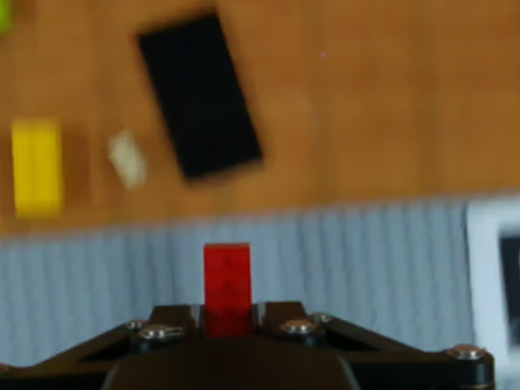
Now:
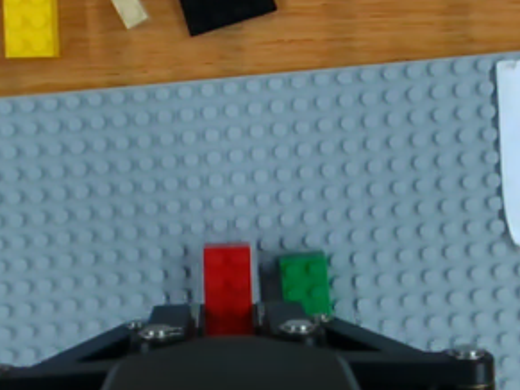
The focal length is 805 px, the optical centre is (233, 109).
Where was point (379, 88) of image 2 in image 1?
[360, 227]
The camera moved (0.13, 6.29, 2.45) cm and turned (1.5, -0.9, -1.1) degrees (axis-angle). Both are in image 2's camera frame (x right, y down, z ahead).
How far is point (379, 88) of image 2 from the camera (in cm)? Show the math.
Same point in image 1: (360, 227)
Lens distortion: small
Without the rotation = (360, 227) rotated by (-1.5, 0.9, 1.1) degrees = (371, 252)
Disparity in y = 252 - 88 = 164 px
Pixels from centre = 252 - 109 = 143 px
Depth = (focal length * move down - pixels from centre * move ahead) / disparity = (805 * 6.29 - 143 * 2.45) / 164 = (5063.45 - 350.35) / 164 = 4713.1 / 164 = 28.7 cm
